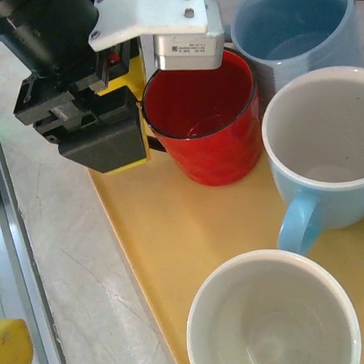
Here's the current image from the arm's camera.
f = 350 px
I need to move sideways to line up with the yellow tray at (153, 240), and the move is 4.3 centimetres to the left.
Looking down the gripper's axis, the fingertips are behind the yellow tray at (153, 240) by 20.3 centimetres.
